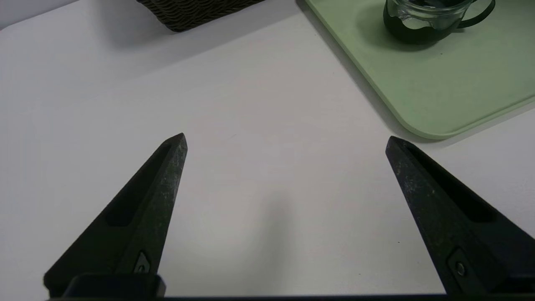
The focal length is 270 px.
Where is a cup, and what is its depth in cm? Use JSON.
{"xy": [422, 21], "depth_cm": 24.8}
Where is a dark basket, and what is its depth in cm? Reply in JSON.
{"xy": [182, 14], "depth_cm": 31.9}
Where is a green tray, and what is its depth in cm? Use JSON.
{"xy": [448, 85], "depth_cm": 25.7}
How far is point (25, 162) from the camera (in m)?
0.29
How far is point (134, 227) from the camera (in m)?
0.07
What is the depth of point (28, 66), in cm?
35.9
